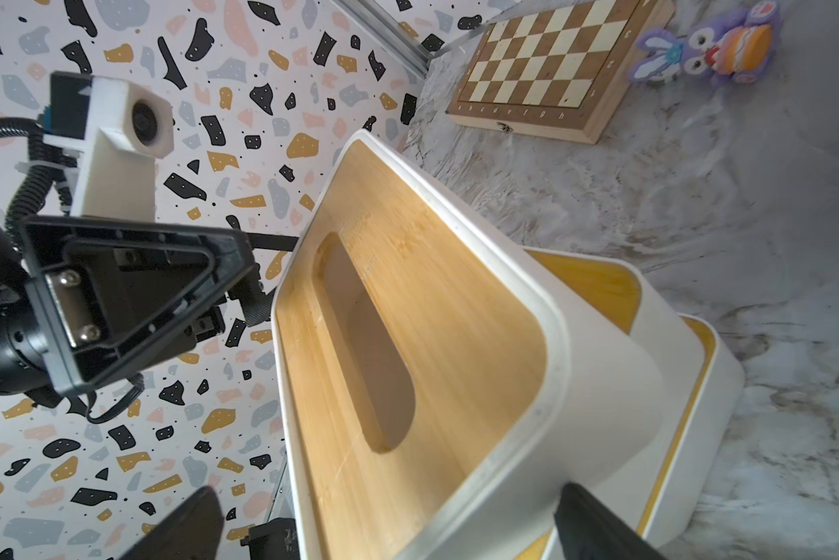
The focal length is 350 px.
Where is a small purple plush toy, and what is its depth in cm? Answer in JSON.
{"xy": [727, 50], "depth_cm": 24.2}
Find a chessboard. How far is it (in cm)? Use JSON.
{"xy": [546, 82], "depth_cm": 37.4}
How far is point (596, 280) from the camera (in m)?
0.13
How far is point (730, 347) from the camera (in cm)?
23.2
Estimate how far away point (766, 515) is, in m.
0.20
